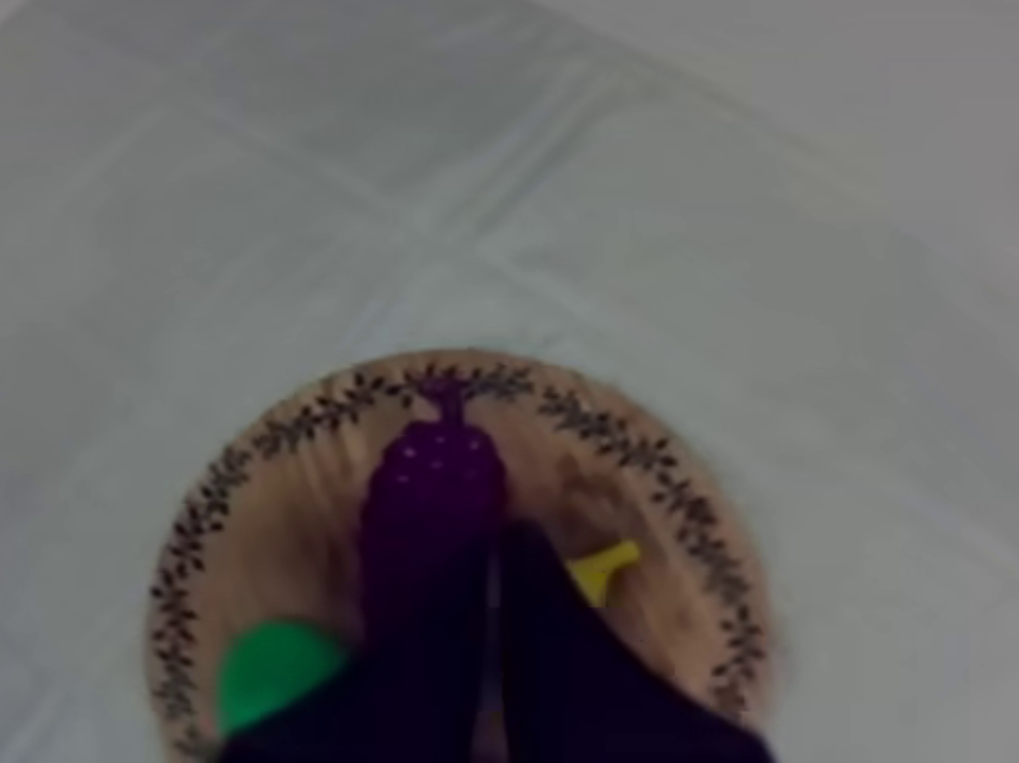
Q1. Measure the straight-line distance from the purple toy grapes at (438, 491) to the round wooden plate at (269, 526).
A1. 9.9 cm.

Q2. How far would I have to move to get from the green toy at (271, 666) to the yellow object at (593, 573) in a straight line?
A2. 15.3 cm.

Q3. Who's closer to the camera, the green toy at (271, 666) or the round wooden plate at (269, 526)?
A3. The green toy.

